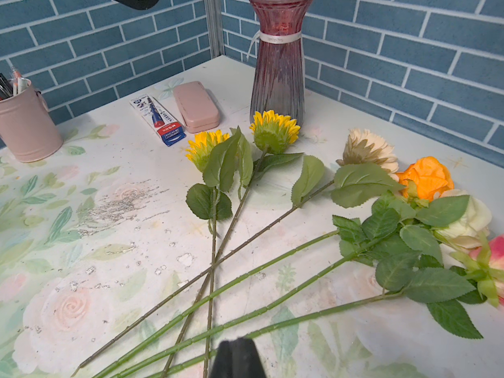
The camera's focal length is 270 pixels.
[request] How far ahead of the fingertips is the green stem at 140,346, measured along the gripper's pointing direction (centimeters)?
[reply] 13
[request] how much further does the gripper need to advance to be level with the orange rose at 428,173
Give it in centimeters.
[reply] 28
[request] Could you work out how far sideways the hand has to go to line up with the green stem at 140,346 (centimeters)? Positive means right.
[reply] -10
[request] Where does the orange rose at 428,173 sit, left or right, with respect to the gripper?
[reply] right
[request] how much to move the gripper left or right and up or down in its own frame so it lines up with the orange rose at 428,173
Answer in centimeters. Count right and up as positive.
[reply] 26, -5
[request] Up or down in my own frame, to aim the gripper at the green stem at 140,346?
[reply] down
